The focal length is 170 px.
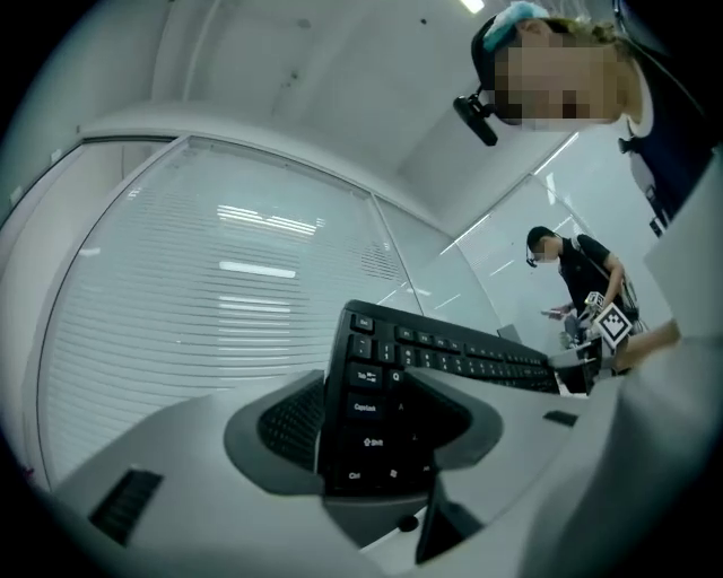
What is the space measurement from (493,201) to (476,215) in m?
0.238

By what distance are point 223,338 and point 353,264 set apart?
49.8 cm

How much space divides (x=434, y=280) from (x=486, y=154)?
6.129ft

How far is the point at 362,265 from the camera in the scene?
0.697m

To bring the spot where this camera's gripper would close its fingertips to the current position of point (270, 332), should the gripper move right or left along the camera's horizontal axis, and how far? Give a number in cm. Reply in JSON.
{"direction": "left", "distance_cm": 23.1}

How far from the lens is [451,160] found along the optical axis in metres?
1.714

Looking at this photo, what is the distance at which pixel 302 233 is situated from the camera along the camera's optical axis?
61.3 centimetres

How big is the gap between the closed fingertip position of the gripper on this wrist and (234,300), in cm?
41.2

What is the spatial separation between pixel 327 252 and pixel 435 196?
197.8 centimetres

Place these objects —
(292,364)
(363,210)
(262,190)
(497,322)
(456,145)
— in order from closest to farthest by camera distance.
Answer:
(292,364) → (262,190) → (363,210) → (497,322) → (456,145)

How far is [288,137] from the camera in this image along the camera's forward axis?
0.946 m

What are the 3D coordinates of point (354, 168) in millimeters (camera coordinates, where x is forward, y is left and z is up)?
(1220, 70, 989)

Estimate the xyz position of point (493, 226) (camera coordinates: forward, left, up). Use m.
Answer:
(1.450, -1.347, 0.655)

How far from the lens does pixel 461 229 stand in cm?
170.0

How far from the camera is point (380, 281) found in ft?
2.309

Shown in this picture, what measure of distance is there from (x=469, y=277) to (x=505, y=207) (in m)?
0.879

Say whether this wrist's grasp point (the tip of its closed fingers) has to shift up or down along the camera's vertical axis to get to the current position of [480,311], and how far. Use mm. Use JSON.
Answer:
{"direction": "down", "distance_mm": 117}

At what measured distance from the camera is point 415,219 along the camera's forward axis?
1.393 metres

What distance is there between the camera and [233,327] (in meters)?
0.332

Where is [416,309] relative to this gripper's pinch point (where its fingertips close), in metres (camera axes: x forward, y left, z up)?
(0.620, -0.228, -0.037)

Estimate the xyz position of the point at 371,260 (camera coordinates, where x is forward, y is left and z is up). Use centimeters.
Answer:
(75.0, -3.7, 13.1)

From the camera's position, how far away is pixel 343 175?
1044 millimetres

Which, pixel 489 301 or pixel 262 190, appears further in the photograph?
pixel 489 301

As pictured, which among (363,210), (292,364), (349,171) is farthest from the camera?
(349,171)

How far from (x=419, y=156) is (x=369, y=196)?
1.666 m

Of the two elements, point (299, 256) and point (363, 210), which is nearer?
point (299, 256)

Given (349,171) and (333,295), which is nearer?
(333,295)
